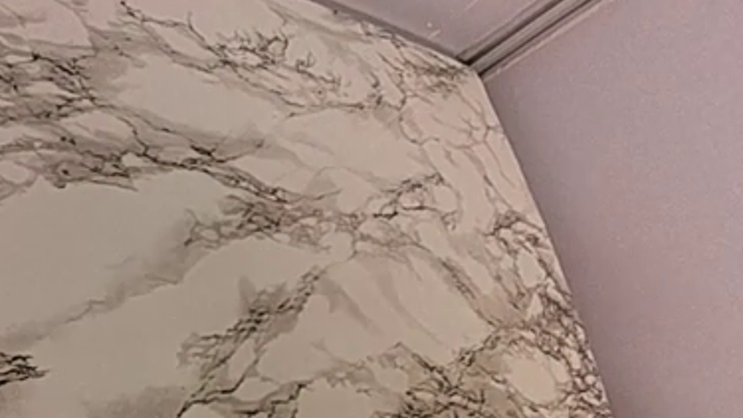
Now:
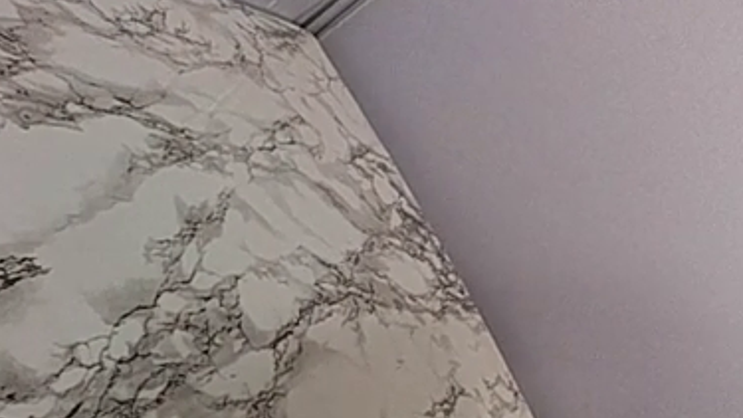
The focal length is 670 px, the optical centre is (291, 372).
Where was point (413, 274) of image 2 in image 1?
[541, 376]
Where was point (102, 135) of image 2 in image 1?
[161, 197]
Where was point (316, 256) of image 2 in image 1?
[417, 356]
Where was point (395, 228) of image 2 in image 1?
[531, 318]
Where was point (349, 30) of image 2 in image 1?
[524, 69]
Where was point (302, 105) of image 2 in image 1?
[444, 161]
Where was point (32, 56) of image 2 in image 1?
[94, 93]
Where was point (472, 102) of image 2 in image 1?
[646, 175]
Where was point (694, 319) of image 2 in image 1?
out of view
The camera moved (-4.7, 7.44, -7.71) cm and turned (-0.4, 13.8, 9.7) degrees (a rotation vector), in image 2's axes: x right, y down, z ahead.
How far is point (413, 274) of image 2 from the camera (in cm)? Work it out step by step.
Same point in image 1: (541, 376)
Lens distortion: too large to triangulate
Depth by eye ≈ 67.0 cm
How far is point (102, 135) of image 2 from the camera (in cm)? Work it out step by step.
Same point in image 1: (161, 197)
Lens distortion: too large to triangulate
Depth by eye ≈ 40.3 cm
